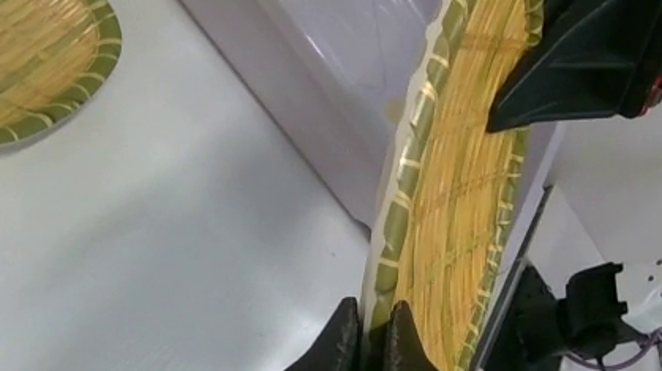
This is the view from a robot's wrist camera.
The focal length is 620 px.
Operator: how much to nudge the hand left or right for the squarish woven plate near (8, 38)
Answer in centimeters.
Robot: left: 24.7 cm
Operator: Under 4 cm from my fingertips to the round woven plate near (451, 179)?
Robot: no
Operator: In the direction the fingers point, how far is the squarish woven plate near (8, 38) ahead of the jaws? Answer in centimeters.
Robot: 26.6 cm
